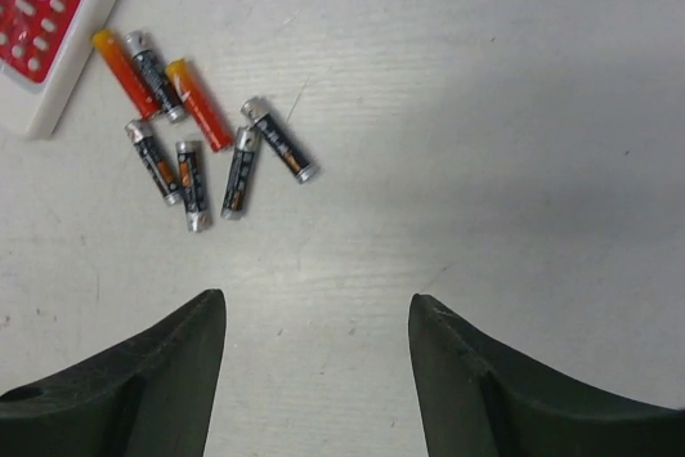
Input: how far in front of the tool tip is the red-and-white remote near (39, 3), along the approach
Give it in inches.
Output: Approximately 5 inches
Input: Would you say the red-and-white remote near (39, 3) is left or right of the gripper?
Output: Left
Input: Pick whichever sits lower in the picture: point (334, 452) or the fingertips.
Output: Point (334, 452)
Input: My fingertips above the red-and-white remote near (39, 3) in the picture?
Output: No
